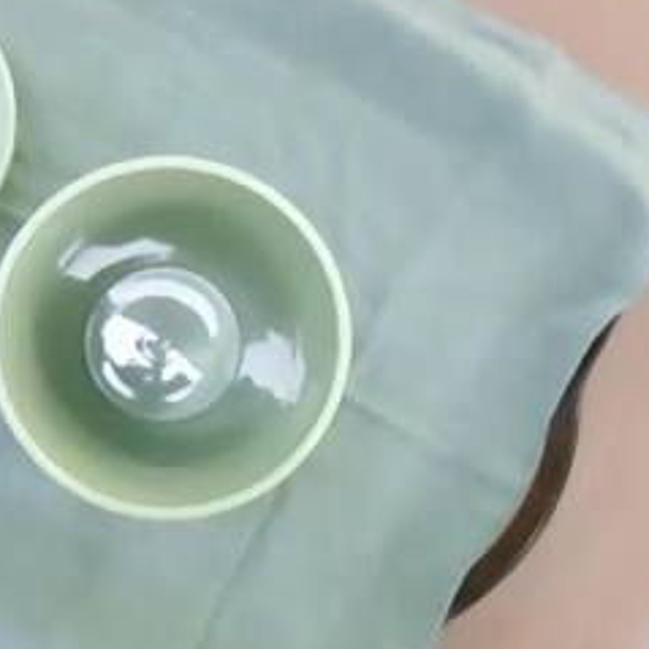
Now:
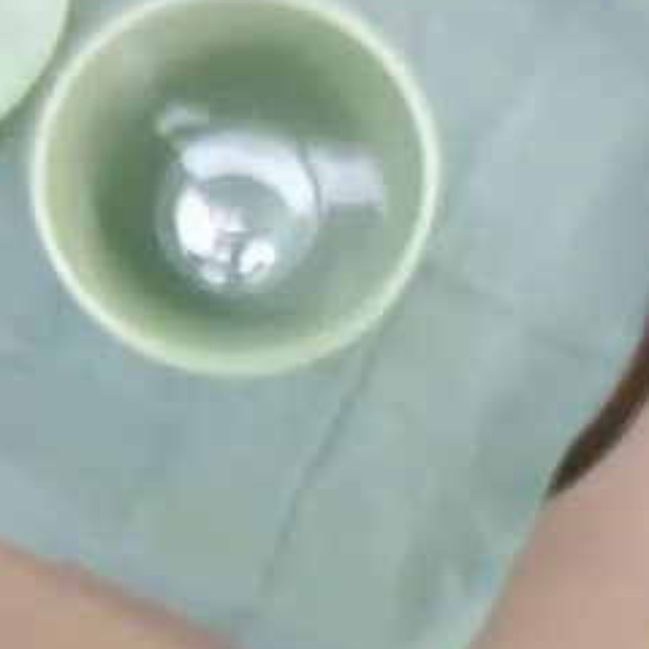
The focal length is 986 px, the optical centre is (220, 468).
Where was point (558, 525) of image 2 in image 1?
[459, 640]
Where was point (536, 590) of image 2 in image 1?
out of view
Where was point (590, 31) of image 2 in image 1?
[502, 177]
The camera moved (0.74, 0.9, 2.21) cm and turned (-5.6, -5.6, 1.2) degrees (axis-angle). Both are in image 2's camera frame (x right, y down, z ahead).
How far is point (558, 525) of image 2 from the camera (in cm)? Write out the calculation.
Same point in image 1: (459, 640)
Lens distortion: too large to triangulate
Depth by eye ≈ 38.8 cm
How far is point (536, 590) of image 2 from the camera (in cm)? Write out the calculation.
Same point in image 1: out of view, so can't triangulate
Depth by eye ≈ 39.4 cm
